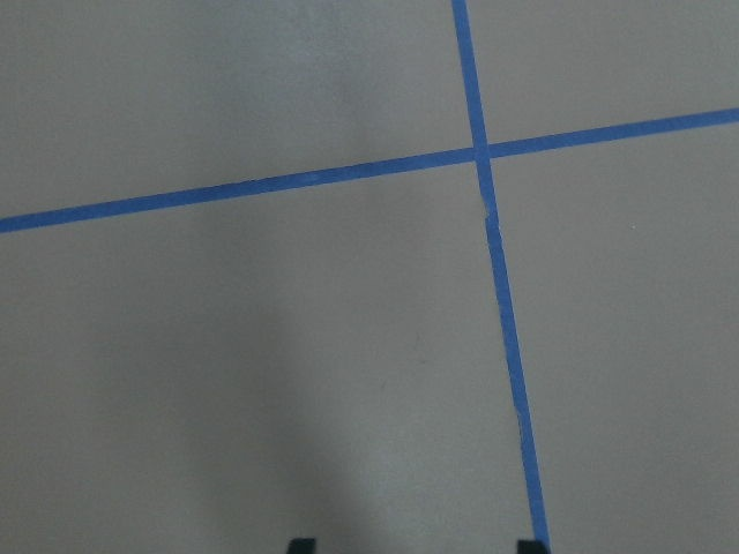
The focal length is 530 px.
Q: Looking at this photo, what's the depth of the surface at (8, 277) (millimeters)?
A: 363 mm
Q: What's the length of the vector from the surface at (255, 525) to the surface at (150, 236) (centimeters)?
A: 21 cm
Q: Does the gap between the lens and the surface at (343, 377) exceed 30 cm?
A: yep
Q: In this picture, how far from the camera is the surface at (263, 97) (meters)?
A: 0.37 m
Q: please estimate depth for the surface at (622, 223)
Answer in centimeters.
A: 38 cm
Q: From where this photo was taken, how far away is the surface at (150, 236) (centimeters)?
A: 37 cm
